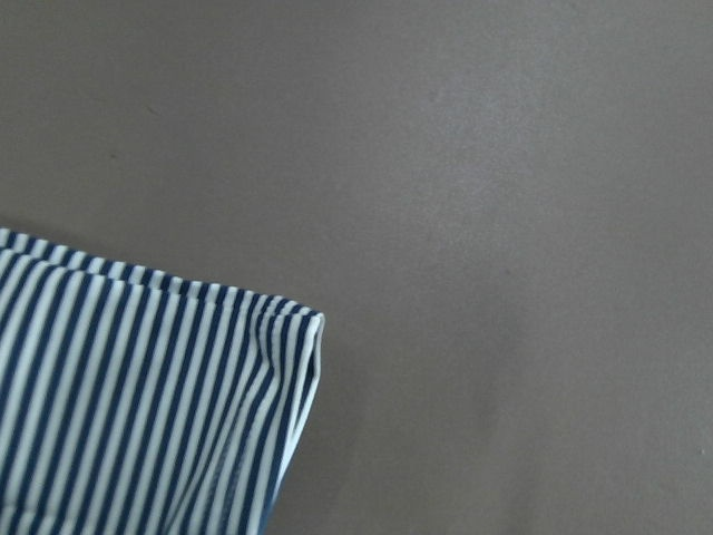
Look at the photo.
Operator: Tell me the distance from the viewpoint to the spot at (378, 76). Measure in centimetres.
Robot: That's 20.7 centimetres.
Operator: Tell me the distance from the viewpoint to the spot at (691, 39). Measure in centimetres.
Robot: That's 23.5 centimetres.
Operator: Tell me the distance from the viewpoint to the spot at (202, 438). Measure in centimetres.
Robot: That's 16.4 centimetres.
